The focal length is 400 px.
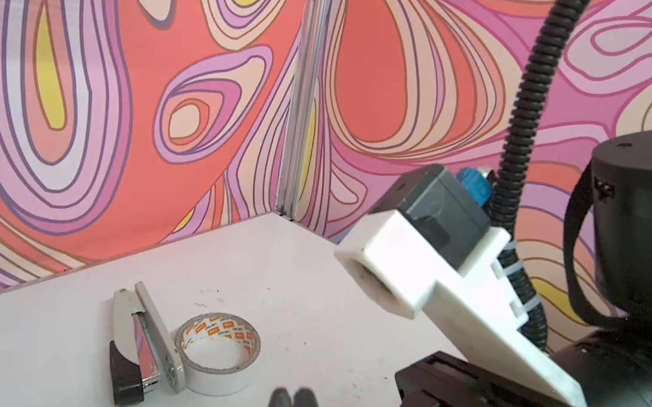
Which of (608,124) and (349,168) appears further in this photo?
(349,168)

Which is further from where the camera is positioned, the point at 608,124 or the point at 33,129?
the point at 608,124

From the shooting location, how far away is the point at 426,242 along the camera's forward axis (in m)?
0.133

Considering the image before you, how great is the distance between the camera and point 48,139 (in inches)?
18.92

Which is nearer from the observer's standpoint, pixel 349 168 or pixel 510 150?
pixel 510 150

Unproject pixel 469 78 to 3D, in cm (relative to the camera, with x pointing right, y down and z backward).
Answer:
(21.8, -18.1, -63.7)

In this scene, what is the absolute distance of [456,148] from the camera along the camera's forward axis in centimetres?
66.7

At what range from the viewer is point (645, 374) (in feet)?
0.537

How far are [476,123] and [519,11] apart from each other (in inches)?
6.02

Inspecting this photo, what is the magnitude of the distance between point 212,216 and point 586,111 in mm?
598

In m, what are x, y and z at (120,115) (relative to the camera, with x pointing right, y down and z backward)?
(-0.293, -0.117, -0.545)

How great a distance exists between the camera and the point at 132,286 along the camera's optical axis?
0.517 meters

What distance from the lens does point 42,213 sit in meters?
0.500

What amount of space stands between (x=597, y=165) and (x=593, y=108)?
46.6cm

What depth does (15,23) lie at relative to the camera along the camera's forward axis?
41.9 centimetres

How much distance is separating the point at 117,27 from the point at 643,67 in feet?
2.174

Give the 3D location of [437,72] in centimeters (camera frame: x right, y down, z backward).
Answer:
(17.7, -20.0, -66.3)

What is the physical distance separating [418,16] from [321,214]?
39.8cm

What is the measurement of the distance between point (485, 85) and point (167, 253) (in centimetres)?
54.0

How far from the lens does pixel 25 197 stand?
47.8cm

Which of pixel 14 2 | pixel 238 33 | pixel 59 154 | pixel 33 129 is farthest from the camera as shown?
pixel 238 33

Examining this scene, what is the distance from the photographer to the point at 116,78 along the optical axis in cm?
52.7

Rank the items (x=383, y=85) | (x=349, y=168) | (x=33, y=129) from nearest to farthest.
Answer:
(x=33, y=129)
(x=383, y=85)
(x=349, y=168)
